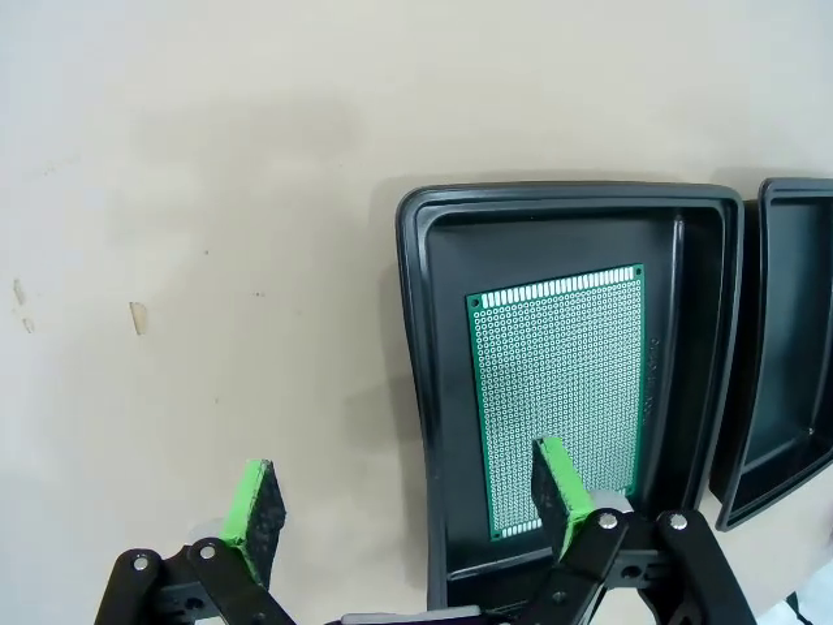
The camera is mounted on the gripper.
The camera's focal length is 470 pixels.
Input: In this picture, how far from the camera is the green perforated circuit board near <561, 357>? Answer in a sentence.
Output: The green perforated circuit board near <561, 357> lies at roughly 183 mm from the camera.
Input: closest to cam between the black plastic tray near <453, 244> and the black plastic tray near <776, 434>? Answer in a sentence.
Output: In the comparison between the black plastic tray near <453, 244> and the black plastic tray near <776, 434>, the closer to the camera is the black plastic tray near <453, 244>.
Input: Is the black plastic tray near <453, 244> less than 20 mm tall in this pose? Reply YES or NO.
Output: NO.
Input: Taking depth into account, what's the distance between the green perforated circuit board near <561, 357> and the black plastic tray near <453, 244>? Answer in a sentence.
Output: The actual distance between the green perforated circuit board near <561, 357> and the black plastic tray near <453, 244> is close to 65 mm.
